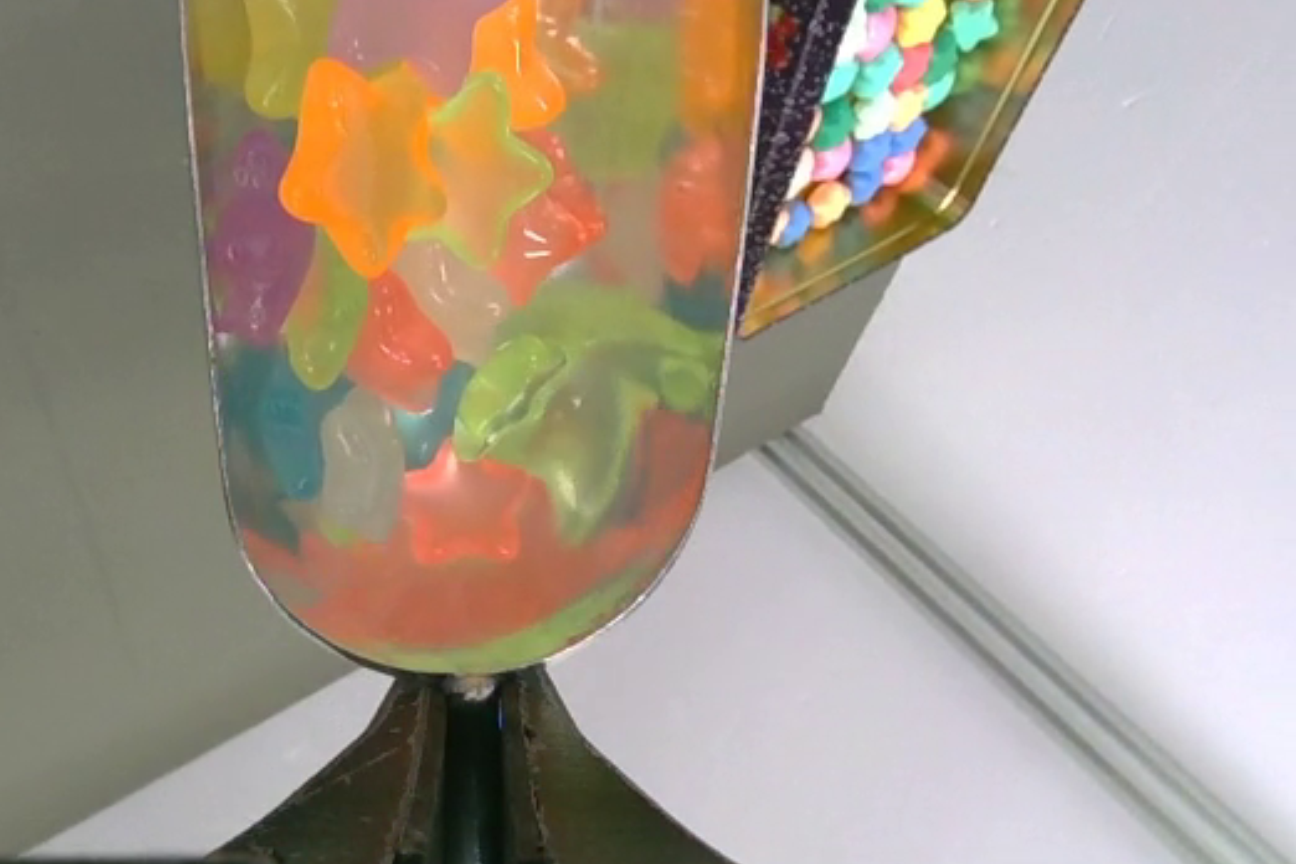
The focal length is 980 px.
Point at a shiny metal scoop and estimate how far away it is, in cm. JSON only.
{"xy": [458, 604], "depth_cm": 11.5}
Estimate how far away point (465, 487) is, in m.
0.112
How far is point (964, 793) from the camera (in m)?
0.607
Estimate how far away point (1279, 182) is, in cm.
45.4
